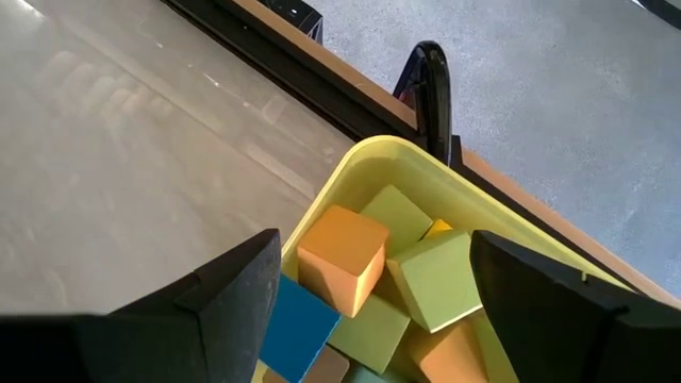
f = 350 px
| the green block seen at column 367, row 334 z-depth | 15.3 cm |
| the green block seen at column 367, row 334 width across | 2.5 cm |
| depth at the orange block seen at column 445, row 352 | 15.1 cm |
